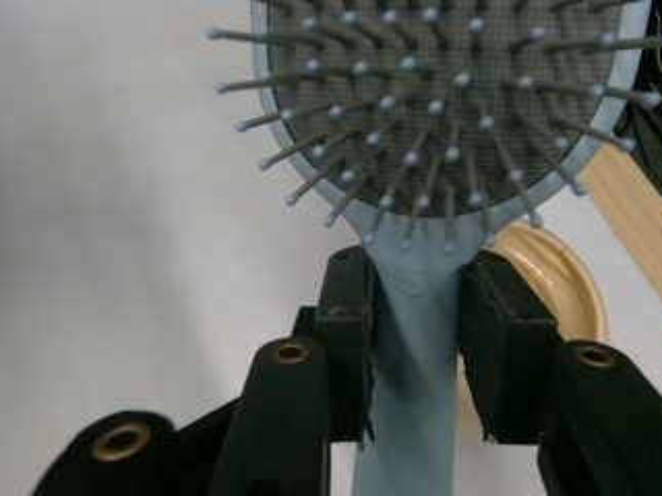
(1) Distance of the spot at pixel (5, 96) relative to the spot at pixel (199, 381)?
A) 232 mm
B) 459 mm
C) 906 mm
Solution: A
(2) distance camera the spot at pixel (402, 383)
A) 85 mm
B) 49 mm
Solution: A
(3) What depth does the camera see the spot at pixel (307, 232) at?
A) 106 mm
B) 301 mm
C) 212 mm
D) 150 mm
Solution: B
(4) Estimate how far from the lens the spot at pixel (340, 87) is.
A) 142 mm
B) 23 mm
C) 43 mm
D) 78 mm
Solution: D
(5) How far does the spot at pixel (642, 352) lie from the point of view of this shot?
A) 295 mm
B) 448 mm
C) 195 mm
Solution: A
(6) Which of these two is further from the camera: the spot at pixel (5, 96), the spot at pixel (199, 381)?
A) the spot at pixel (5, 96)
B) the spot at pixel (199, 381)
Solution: A
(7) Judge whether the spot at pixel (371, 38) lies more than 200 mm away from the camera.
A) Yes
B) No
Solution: B
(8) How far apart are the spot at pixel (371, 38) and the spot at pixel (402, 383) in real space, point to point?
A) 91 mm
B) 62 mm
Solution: B
